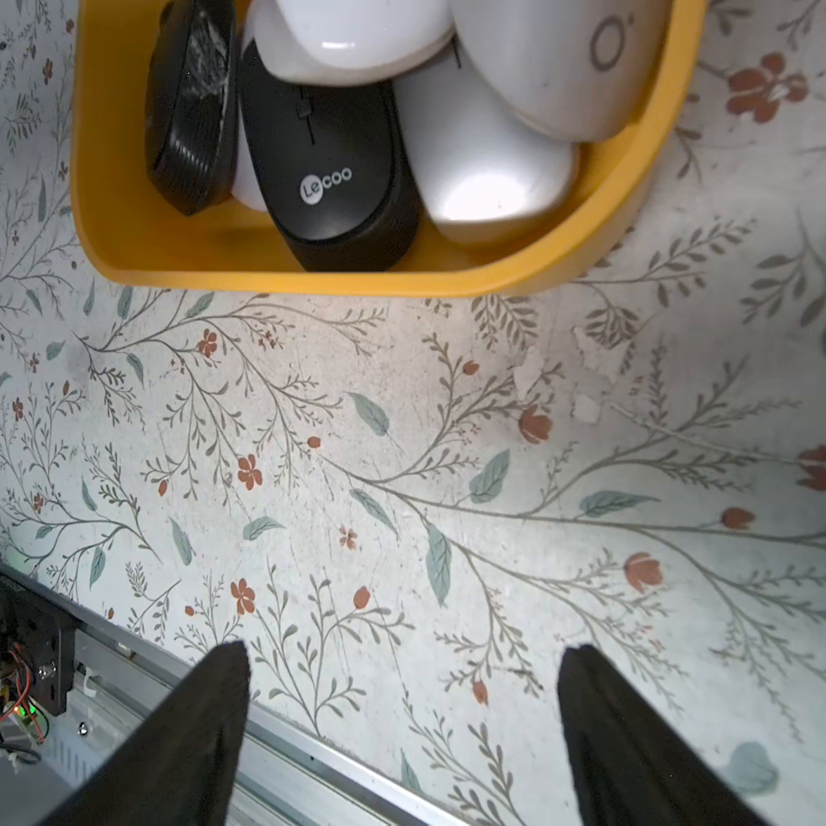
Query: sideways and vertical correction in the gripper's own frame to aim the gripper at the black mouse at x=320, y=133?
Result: 0.034 metres left, 0.095 metres up
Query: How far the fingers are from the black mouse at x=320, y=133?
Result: 0.165 metres
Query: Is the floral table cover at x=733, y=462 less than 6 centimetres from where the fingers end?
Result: no
